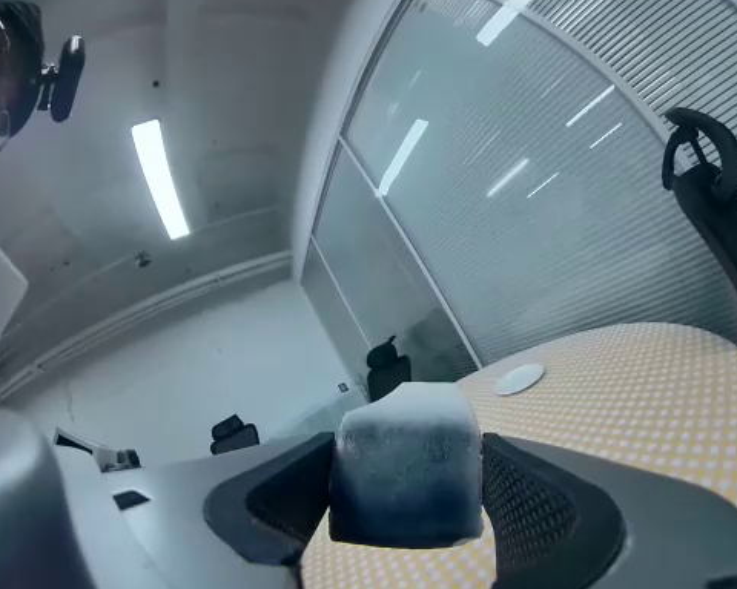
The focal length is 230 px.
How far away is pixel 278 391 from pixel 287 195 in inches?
89.43

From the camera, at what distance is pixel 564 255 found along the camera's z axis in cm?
61.1

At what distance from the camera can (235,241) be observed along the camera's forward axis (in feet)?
10.006

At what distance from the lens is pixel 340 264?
78.58 inches

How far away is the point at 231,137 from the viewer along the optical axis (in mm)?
2083

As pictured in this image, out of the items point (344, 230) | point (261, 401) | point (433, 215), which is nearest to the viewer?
point (433, 215)

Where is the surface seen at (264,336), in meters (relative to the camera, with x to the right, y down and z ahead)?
(-1.338, 0.516, 2.881)

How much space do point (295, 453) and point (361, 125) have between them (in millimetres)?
1595

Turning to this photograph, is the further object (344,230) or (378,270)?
(344,230)

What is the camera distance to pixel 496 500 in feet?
0.188

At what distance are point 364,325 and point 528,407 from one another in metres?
1.660

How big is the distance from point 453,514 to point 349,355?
2.577 meters

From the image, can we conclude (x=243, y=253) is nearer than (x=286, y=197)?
No

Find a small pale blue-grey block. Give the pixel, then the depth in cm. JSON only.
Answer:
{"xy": [409, 468], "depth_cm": 7.1}

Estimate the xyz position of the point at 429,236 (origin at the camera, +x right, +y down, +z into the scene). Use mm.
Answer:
(293, -289, 1112)

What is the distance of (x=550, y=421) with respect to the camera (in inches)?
11.61

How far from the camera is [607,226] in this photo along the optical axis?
0.471 m

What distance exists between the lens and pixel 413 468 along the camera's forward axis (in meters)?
0.071
